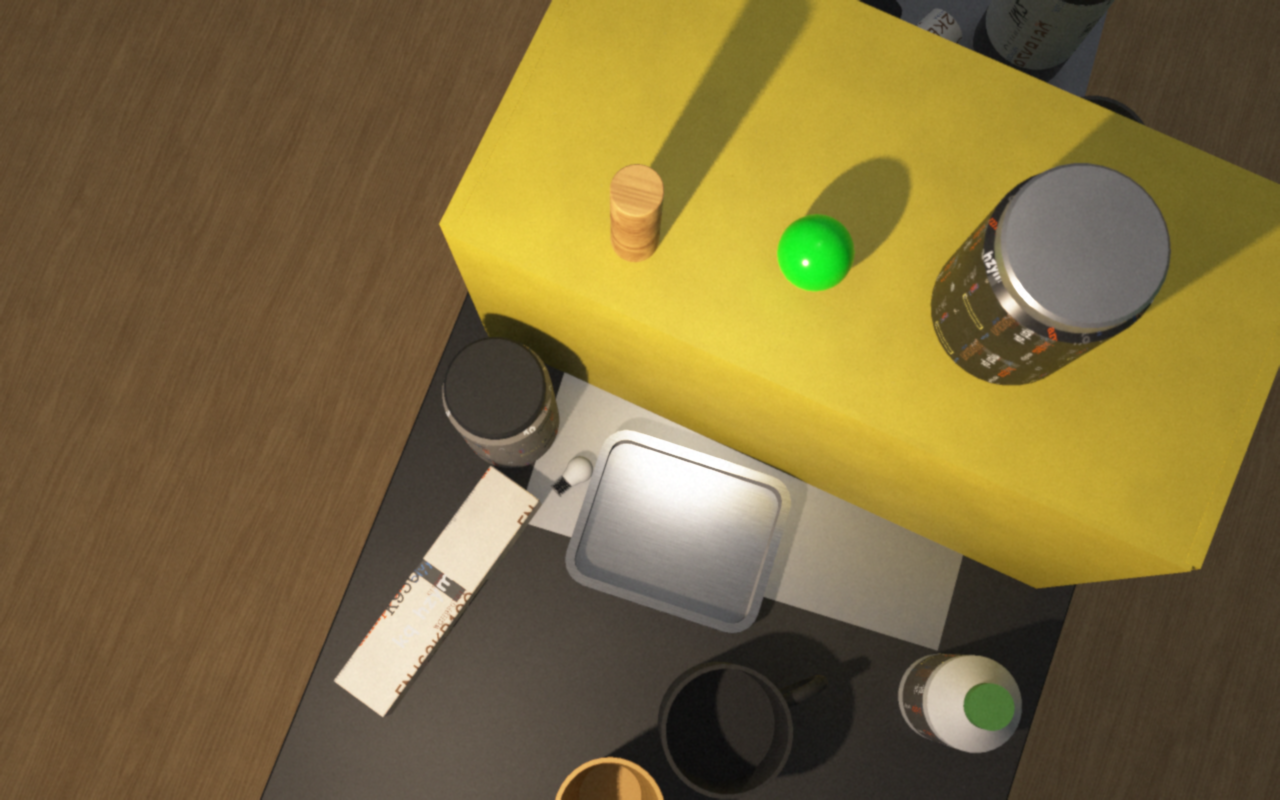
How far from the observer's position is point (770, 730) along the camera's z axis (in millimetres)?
1021

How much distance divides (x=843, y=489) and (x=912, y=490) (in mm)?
116

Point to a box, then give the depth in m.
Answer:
(438, 592), 0.999 m

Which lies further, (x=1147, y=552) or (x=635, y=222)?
(x=1147, y=552)

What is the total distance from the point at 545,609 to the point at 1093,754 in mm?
1055

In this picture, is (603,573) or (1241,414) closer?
(1241,414)

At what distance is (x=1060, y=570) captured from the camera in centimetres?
93.3

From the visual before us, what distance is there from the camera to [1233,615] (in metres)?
1.835

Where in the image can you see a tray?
(678, 531)

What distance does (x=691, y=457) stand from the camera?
40.56 inches

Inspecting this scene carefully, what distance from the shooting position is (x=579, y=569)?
1.039 metres

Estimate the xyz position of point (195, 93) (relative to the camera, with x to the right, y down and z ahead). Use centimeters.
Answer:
(-62.0, -42.8, 193.3)

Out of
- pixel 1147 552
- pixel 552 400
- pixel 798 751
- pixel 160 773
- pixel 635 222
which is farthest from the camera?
pixel 160 773

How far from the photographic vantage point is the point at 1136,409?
2.557ft

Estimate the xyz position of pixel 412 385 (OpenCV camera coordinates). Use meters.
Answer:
(-0.307, -0.020, 1.869)

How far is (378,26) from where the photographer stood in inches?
76.91

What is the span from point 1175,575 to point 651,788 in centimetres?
115.7

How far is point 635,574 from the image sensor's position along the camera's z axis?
103.9cm

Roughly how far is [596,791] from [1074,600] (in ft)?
3.355
